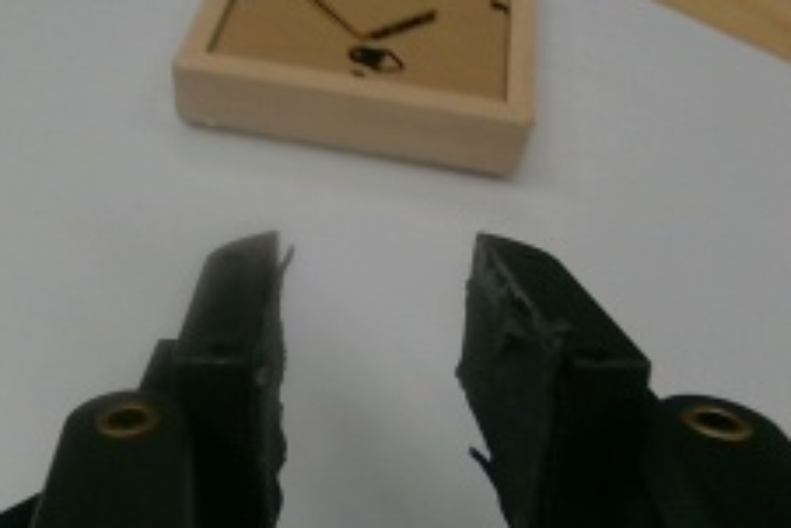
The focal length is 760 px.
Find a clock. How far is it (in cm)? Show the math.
Position in the image: (355, 50)
Edges: (203, 4), (531, 58)
Size in the image = √((531 - 203)² + (58 - 4)²) = 332 px
Actual size ≈ 11.8 cm
Depth = focal length · actual size / size in the image = 760 · 11.8 / 332 = 27.0 cm
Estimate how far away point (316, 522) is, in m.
0.192
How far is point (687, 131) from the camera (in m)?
0.292
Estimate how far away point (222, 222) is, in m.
0.253
